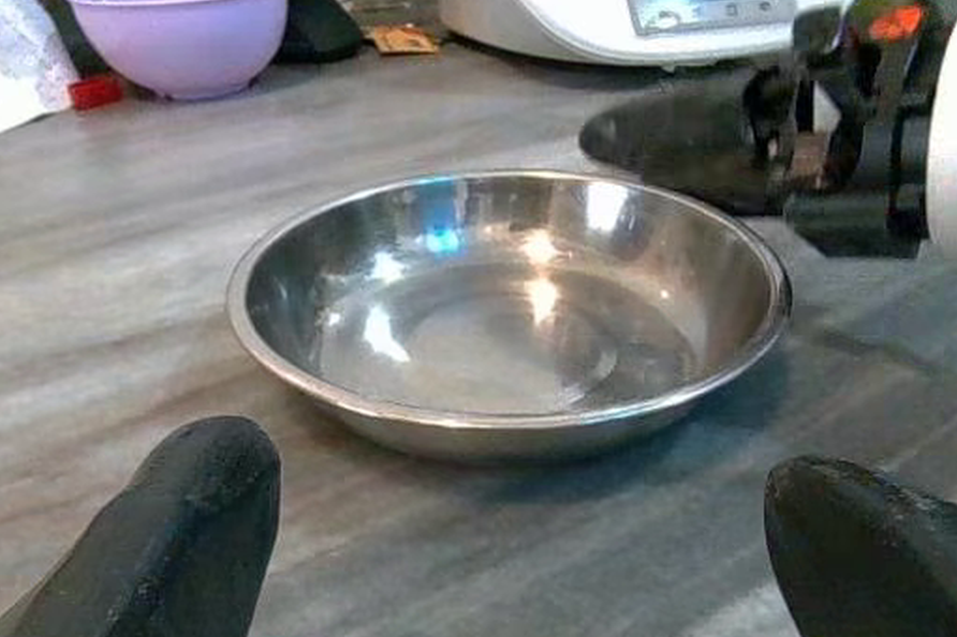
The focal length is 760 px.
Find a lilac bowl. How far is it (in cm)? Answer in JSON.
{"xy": [188, 36], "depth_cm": 46.1}
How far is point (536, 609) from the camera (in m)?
0.15
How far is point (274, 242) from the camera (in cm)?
22.5
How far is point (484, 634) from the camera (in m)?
0.15
